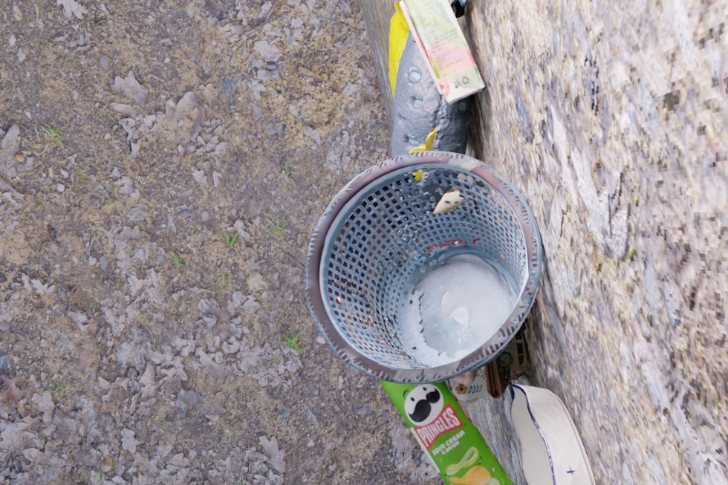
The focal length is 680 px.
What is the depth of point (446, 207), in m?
0.955
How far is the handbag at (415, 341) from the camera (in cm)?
95.1
